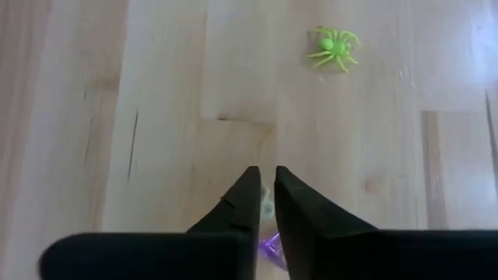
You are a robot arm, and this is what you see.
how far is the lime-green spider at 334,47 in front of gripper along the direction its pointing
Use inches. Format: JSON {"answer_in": 2.6}
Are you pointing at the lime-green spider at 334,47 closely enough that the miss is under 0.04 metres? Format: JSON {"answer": false}
